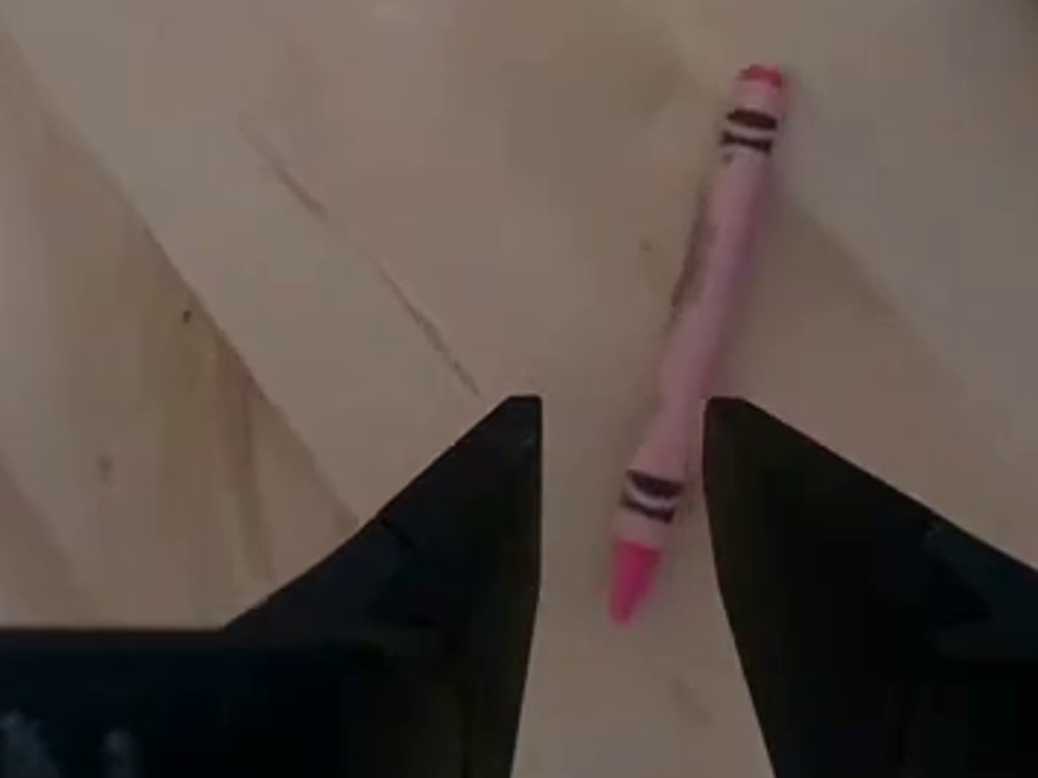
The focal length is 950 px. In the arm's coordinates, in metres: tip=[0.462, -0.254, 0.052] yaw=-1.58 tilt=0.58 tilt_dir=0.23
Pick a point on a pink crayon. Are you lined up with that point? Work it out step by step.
Pink crayon: pixel (660, 464)
Where the gripper would land: (663, 456)
Error right in the image ≈ -0.001 m
Error up in the image ≈ -0.001 m
Image right, in the arm's axes = (cos(yaw), sin(yaw)) = (cos(-1.58), sin(-1.58)) = (-0.009, -1.000)
Image up, in the arm's axes = (-sin(yaw), cos(yaw)) = (1.000, -0.009)
Move = error right * image right + error up * image up = -0.001 * (-0.009, -1.000) + (-0.001) * (1.000, -0.009) = (-0.001, 0.001) m
New position = tip + move = (0.462, -0.254) + (-0.001, 0.001) = (0.461, -0.253) m
Length of the move = sqrt((-0.001)^2 + 0.001^2) = 0.001 m
Lined up (within 0.02 m)? 0.001 < 0.02, so yes
